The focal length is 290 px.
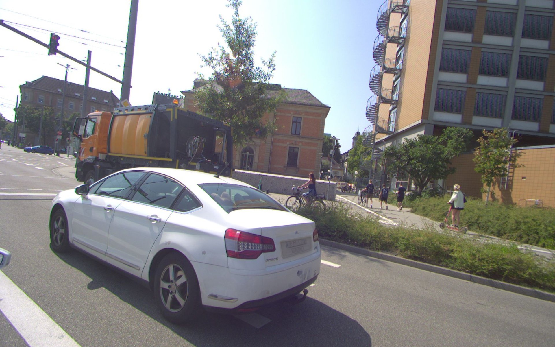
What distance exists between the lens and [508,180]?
2076 centimetres

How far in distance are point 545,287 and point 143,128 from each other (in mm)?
9982

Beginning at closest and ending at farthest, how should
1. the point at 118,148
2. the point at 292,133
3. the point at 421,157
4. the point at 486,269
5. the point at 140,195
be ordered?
the point at 140,195 → the point at 486,269 → the point at 118,148 → the point at 421,157 → the point at 292,133

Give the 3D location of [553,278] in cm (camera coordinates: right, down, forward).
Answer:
(524, 179, 545)

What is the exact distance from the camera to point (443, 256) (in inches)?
258

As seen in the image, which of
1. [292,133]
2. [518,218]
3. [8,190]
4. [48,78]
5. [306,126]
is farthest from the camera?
[48,78]

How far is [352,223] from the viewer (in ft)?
26.9

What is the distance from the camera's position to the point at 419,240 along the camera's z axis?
6.81m

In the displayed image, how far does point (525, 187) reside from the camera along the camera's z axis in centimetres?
1944

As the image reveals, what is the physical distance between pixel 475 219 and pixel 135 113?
14.4 meters

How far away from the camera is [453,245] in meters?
6.73

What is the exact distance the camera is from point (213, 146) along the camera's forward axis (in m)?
9.53

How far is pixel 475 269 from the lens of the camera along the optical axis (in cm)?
599

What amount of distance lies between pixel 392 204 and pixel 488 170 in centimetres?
924

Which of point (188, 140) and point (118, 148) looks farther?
point (118, 148)

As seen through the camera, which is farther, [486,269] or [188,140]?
[188,140]

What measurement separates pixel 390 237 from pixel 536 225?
777 cm

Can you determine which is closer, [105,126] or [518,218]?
[105,126]

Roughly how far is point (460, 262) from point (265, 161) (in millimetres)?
33240

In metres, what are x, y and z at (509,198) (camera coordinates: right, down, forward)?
(16.66, 1.17, 20.61)

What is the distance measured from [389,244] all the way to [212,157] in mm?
6044

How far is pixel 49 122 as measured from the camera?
77536 mm

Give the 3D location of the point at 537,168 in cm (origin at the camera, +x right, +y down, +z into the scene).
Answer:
(1698, -84, 1871)
